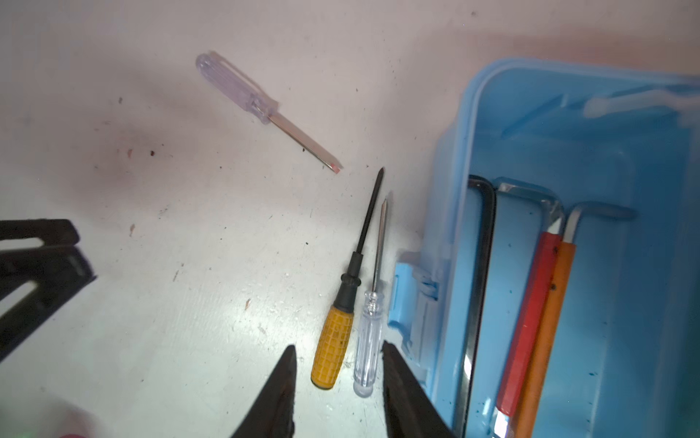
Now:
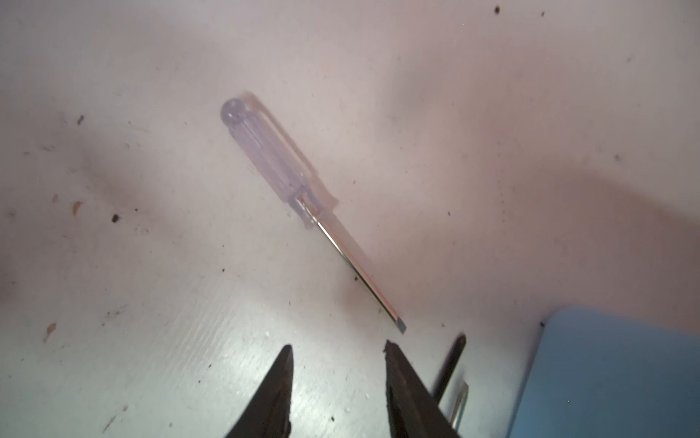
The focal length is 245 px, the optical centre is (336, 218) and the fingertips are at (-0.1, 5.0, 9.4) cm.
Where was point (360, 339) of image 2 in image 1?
[314, 188]
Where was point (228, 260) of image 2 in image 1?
[222, 160]
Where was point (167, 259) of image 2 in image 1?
[186, 170]
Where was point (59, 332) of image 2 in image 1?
[137, 229]
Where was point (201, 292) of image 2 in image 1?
[211, 184]
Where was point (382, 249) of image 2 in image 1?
[316, 126]
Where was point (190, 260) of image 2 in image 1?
[200, 166]
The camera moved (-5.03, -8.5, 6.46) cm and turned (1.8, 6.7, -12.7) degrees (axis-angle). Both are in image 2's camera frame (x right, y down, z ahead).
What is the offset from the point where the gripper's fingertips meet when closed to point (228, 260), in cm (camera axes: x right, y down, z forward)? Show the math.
In image 1: (222, 160)
Lens distortion: small
With the camera's turn undone = (222, 160) rotated by (-1.8, -6.7, 12.7) degrees = (202, 137)
Parallax in y = 137 - 260 = -123 px
Pixels from centre = 137 - 218 = -81 px
Depth = (focal length · move down - pixels from centre · move ahead) / parallax = (245 · (-8.5) - (-81) · 6.46) / (-123) = (-2082.5 - (-523.26)) / (-123) = -1559.24 / (-123) = 12.7 cm
Right of the camera ≈ -5.6 cm
Down from the camera ≈ 2.0 cm
Offset = (right, down, depth) - fingertips = (-5.6, 2.0, 12.7) - (-0.1, 5.0, 9.4) = (-5.5, -3.0, 3.3) cm
Between the fingers? no
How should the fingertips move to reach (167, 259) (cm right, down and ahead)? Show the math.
In image 1: (186, 170)
Lens distortion: small
With the camera's turn undone = (186, 170) rotated by (-1.8, -6.7, 12.7) degrees = (160, 137)
Parallax in y = 137 - 259 = -122 px
Pixels from centre = 137 - 218 = -81 px
Depth = (focal length · move down - pixels from centre · move ahead) / parallax = (245 · (-8.5) - (-81) · 6.46) / (-122) = (-2082.5 - (-523.26)) / (-122) = -1559.24 / (-122) = 12.8 cm
Right of the camera = (x - centre x) · depth / focal length = (167 - 336) · 12.8 / 245 = -8.8 cm
Down from the camera = (y - centre y) · depth / focal length = (259 - 218) · 12.8 / 245 = 2.1 cm
Offset = (right, down, depth) - fingertips = (-8.8, 2.1, 12.8) - (-0.1, 5.0, 9.4) = (-8.7, -2.9, 3.4) cm
Between the fingers? no
